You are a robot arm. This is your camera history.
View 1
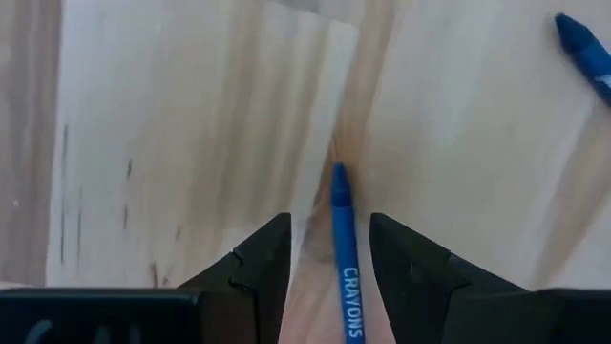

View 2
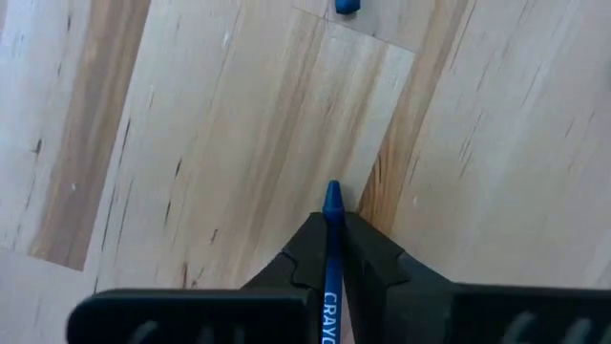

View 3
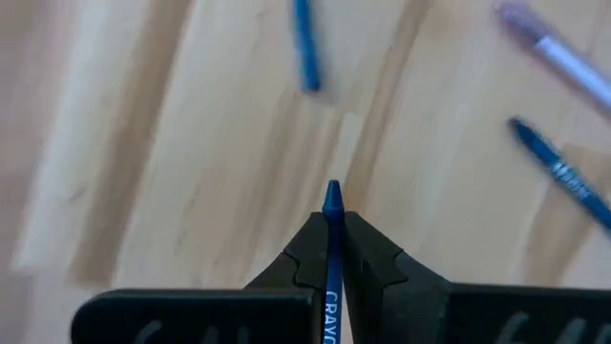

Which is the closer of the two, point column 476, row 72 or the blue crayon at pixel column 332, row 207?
Of point column 476, row 72 and the blue crayon at pixel column 332, row 207, the one in front from the camera's view is the blue crayon at pixel column 332, row 207.
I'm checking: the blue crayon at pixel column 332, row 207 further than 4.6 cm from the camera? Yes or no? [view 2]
Yes.
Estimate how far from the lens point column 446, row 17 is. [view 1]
Point column 446, row 17 lies at roughly 10.2 cm from the camera.
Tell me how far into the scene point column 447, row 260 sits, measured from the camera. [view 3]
Relative to the camera, point column 447, row 260 sits at a depth of 14.7 cm.
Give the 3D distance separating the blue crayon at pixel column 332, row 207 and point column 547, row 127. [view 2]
In the real scene, the blue crayon at pixel column 332, row 207 and point column 547, row 127 are separated by 7.6 cm, point to point.
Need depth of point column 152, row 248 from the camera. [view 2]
In camera coordinates, point column 152, row 248 has a depth of 10.9 cm.
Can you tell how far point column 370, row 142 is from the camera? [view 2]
Looking through the camera, point column 370, row 142 is about 10.3 cm away.
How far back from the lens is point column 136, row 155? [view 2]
The depth of point column 136, row 155 is 10.4 cm.
